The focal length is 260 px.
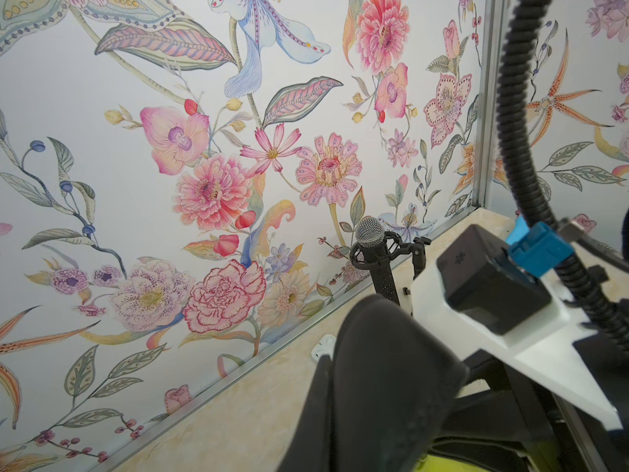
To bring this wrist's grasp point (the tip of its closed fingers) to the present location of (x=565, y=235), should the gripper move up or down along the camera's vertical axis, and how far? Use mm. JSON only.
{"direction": "up", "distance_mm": 49}

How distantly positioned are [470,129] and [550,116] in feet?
0.559

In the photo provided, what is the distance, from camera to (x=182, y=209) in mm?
426

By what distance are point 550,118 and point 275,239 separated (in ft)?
2.212

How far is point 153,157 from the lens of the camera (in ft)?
1.266

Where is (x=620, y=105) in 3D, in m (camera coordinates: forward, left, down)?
(0.458, -0.592, -0.236)

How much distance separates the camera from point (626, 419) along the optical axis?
105 millimetres

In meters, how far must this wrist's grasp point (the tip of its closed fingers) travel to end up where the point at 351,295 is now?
0.566

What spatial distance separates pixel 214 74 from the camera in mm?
383

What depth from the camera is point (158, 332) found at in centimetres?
47.8

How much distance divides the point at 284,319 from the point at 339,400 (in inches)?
21.86

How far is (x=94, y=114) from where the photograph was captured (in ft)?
1.127

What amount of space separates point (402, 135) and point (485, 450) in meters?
0.552

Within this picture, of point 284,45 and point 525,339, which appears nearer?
point 525,339

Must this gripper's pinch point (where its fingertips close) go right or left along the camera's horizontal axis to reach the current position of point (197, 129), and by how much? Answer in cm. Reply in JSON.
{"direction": "left", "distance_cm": 17.6}

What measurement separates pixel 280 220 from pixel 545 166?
26.15 inches

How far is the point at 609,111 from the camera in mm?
475

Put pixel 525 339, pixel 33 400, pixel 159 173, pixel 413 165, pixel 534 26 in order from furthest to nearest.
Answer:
1. pixel 413 165
2. pixel 33 400
3. pixel 159 173
4. pixel 525 339
5. pixel 534 26

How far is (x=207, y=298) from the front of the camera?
496 millimetres

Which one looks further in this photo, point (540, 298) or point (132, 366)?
point (132, 366)

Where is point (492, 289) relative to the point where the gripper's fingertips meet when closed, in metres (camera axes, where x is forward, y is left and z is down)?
(-0.003, -0.058, -0.030)

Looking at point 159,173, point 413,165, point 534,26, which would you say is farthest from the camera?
point 413,165

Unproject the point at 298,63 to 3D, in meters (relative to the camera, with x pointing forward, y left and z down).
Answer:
(0.428, 0.024, -0.262)

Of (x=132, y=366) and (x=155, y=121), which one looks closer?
(x=155, y=121)

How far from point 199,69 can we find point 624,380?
1.583ft

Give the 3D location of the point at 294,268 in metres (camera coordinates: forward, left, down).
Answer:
(0.564, 0.040, 0.062)

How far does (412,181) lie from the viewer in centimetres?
64.5
